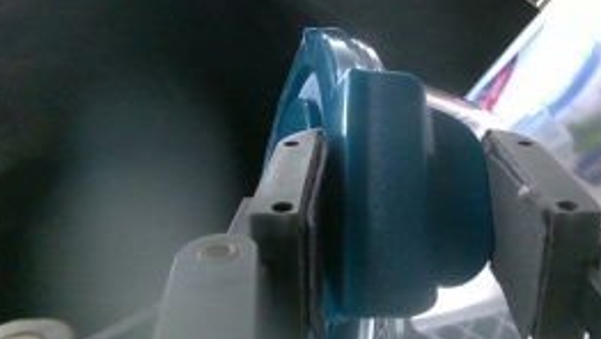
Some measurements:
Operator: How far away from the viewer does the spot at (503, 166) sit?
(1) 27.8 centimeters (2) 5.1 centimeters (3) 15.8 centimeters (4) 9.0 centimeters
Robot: (4)
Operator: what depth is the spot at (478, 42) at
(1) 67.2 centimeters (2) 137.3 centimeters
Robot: (2)
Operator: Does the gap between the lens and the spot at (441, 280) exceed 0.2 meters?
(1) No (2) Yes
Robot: (1)
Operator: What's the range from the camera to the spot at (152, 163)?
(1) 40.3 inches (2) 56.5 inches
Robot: (2)
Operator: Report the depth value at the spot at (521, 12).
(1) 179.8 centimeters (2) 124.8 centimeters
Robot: (2)
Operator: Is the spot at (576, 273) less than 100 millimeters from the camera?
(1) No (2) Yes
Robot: (2)
